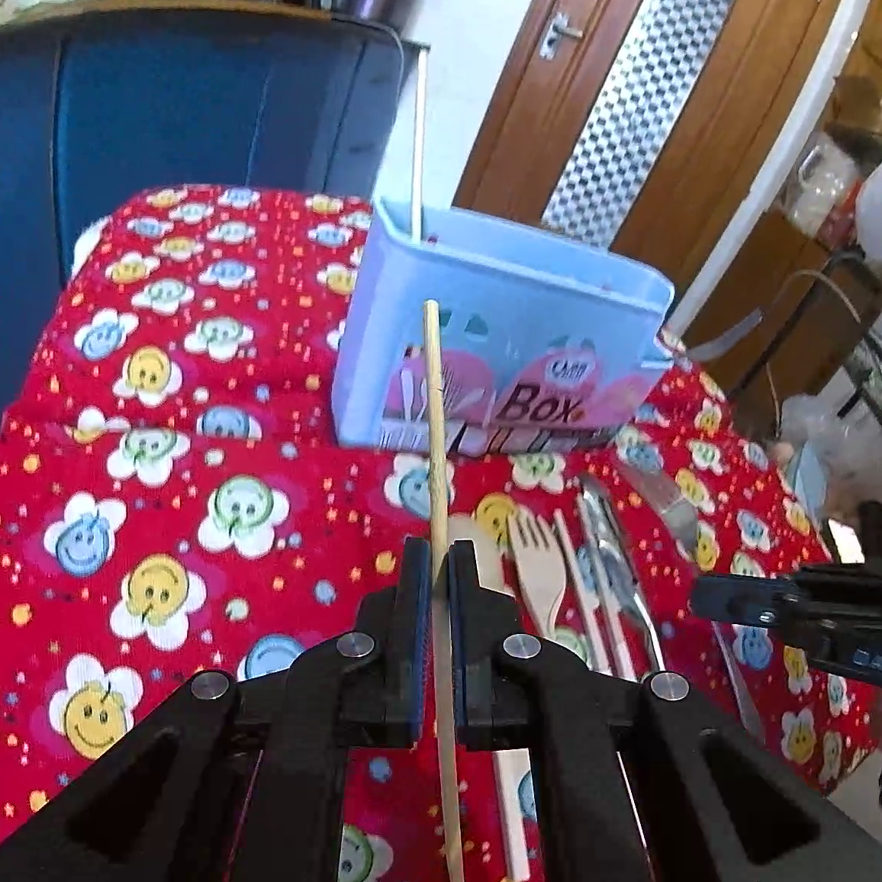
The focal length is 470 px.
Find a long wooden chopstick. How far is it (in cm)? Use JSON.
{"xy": [436, 404], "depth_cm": 14.1}
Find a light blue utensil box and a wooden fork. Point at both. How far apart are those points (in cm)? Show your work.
Light blue utensil box: at (500, 336), depth ≈ 20.4 cm
Wooden fork: at (535, 564), depth ≈ 21.0 cm
Offset in the image plane ≈ 10.5 cm
Depth offset = 21.0 − 20.4 = 0.6 cm
Total distance = √(offset in the image plane² + depth offset²) = √(10.5² + 0.6²) = 10.5 cm
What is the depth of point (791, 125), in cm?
94.7
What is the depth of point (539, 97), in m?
1.192
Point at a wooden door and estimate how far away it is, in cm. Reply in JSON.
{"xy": [645, 84], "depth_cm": 106.8}
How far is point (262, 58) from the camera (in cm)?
61.4
